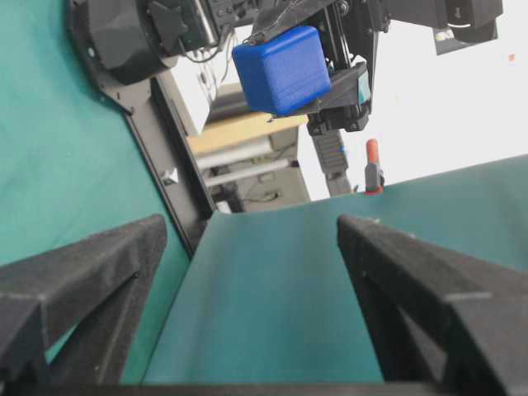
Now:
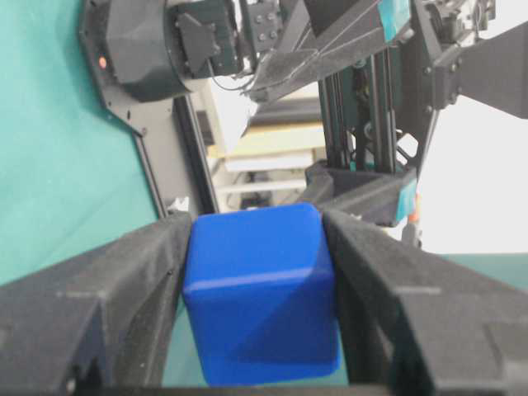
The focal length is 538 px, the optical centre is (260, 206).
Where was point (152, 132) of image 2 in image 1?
[138, 110]
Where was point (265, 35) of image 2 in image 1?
[223, 11]
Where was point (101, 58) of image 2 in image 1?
[89, 49]
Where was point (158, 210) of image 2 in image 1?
[155, 180]
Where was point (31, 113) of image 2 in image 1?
[44, 97]
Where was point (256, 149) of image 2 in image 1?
[216, 144]
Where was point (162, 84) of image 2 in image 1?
[143, 64]
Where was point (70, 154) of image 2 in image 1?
[78, 131]
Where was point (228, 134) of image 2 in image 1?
[196, 118]
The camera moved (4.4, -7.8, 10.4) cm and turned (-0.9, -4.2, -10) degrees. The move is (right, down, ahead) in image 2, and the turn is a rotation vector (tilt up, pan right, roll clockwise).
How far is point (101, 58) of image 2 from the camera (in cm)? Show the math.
Match in image 1: (89, 49)
Lens distortion: small
Corrected for the turn = (89, 49) rotated by (0.9, 4.2, 10) degrees = (160, 19)
Parallax in x = 160 - 101 = 59 px
Pixels from centre = 160 - 260 = -100 px
Depth = (focal length * move right - pixels from centre * move ahead) / parallax = (538 * 4.4 - (-100) * 10.4) / 59 = (2367.2 - (-1040)) / 59 = 3407.2 / 59 = 57.7 cm
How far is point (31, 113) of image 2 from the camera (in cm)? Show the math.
Match in image 1: (44, 97)
Lens distortion: small
Corrected for the turn = (44, 97) rotated by (0.9, 4.2, 10) degrees = (110, 59)
Parallax in x = 110 - 31 = 79 px
Pixels from centre = 110 - 260 = -150 px
Depth = (focal length * move right - pixels from centre * move ahead) / parallax = (538 * 4.4 - (-150) * 10.4) / 79 = (2367.2 - (-1560)) / 79 = 3927.2 / 79 = 49.7 cm
